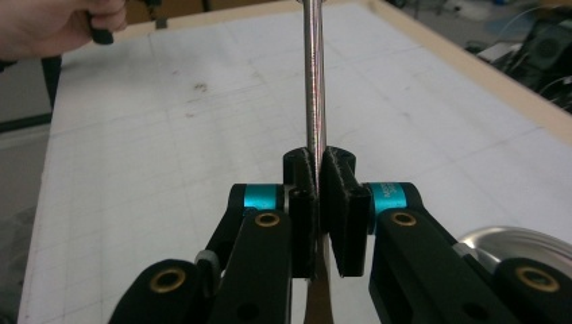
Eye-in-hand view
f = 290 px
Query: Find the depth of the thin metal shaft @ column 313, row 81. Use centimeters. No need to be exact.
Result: Approximately 10 centimeters.
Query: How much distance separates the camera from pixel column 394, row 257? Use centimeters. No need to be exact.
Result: Approximately 6 centimeters.
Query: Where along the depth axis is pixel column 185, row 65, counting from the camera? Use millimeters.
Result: Approximately 410 millimeters.
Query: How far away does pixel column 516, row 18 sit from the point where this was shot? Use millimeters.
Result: Approximately 2204 millimeters.
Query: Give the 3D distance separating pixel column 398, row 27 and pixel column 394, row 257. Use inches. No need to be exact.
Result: Approximately 22 inches.
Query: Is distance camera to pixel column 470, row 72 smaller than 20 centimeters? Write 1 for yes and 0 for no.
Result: 0
